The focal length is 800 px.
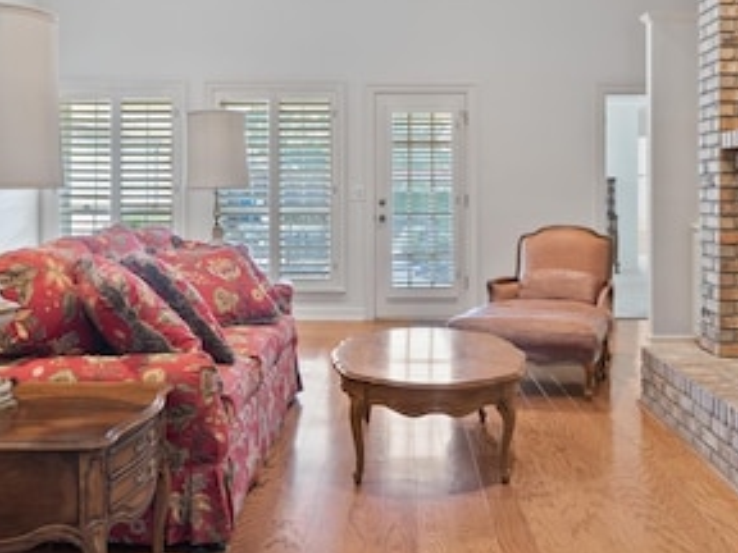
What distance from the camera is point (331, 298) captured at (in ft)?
23.2

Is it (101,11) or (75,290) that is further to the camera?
(101,11)

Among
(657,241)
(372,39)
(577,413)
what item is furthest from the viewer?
(372,39)

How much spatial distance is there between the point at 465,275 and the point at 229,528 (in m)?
4.65

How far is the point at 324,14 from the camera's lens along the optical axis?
22.4 feet

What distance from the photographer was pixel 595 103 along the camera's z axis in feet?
22.3

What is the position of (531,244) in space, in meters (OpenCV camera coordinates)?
(1.13, -0.24, 5.47)

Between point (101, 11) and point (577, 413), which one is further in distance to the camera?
point (101, 11)

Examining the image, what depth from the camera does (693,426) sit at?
351 centimetres

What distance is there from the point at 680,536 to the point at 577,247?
2.82m

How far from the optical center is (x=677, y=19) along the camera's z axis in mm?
5000

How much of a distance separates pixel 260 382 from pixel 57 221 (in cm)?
465

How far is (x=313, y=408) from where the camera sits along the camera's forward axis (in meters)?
4.32

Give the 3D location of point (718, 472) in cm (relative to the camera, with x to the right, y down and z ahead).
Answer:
(139, 77, 320)

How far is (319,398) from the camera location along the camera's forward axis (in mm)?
4527

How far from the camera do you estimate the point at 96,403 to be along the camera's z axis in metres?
2.20

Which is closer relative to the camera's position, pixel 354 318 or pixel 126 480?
pixel 126 480

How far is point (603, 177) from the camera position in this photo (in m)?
6.82

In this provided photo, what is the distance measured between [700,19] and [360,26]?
344cm

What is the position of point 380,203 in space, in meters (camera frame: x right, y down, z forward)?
(0.11, -0.66, 6.98)

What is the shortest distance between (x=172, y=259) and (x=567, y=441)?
6.83 feet

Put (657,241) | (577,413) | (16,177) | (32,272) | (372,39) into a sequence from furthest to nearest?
1. (372,39)
2. (657,241)
3. (577,413)
4. (32,272)
5. (16,177)

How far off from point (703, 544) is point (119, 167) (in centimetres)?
578
